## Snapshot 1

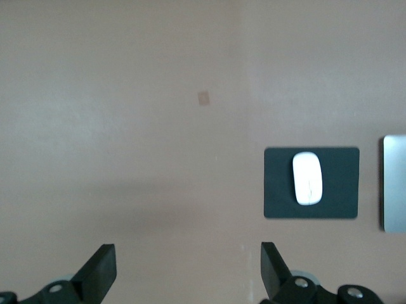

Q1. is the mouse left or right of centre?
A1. Right

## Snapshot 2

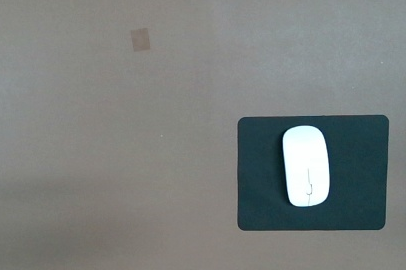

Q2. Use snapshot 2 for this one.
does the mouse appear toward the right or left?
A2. Right

